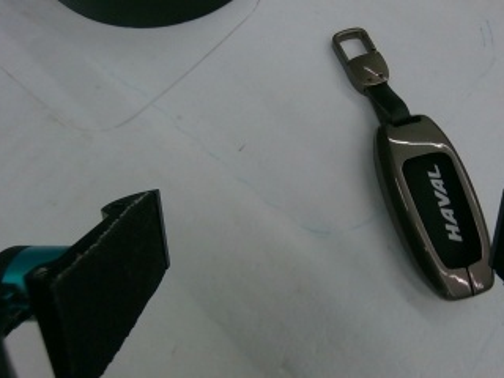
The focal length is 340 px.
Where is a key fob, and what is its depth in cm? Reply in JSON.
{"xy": [432, 202], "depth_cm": 15.4}
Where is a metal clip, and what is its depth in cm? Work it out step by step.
Position in the image: (366, 68)
Edge pixels: (344, 66), (376, 49)
Apparent size = √((376 - 344)² + (66 - 49)²) = 36 px
True size ≈ 2.0 cm
Depth = focal length · true size / apparent size = 340 · 2.0 / 36 = 18.9 cm
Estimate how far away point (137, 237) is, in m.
0.08
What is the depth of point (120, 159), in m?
0.17
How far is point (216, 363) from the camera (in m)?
0.14
